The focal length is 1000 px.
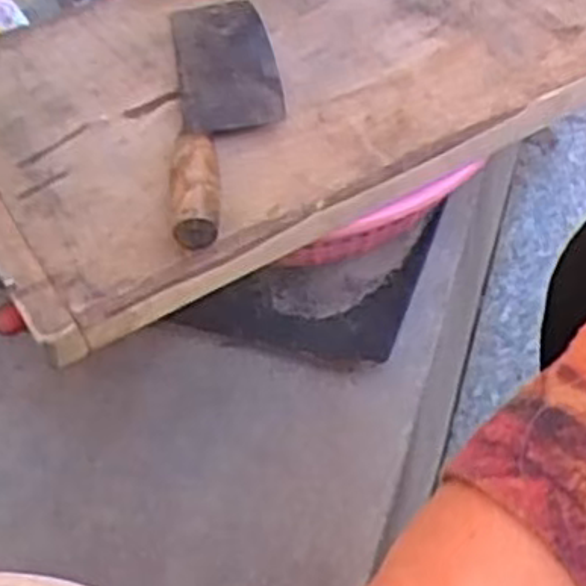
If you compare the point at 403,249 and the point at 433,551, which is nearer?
the point at 433,551

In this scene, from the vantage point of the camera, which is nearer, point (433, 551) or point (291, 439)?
point (433, 551)

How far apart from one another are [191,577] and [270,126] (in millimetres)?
277

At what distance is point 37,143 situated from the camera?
0.641m

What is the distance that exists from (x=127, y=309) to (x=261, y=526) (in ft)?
0.533

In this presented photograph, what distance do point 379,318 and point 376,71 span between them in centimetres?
16.7

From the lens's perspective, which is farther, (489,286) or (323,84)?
(489,286)

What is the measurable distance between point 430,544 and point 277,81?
445 millimetres

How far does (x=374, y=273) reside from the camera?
0.724 m

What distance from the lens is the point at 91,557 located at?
1.971ft

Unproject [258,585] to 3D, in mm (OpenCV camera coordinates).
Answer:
(-20, 172, 590)

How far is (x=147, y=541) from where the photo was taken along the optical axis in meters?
0.611

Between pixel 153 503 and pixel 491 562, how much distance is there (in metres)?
0.423

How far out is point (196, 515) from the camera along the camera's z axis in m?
0.625

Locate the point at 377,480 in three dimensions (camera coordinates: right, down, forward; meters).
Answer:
(0.054, 0.119, 0.629)

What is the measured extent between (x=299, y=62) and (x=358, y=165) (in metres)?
0.099

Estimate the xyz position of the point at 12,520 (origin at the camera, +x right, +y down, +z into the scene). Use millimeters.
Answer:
(-172, 140, 630)

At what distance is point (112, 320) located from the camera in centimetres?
56.1

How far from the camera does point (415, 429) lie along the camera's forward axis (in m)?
0.656

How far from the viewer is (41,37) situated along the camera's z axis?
701mm

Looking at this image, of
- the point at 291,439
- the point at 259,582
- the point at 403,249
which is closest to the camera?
the point at 259,582

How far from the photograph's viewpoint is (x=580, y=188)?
3.451ft

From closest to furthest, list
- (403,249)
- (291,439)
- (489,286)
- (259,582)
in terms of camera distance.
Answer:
(259,582)
(291,439)
(403,249)
(489,286)
